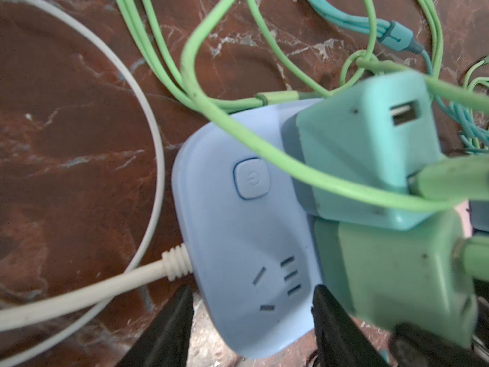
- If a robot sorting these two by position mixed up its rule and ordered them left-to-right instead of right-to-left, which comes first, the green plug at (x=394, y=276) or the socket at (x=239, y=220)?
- The socket
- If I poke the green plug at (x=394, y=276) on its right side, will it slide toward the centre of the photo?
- Yes
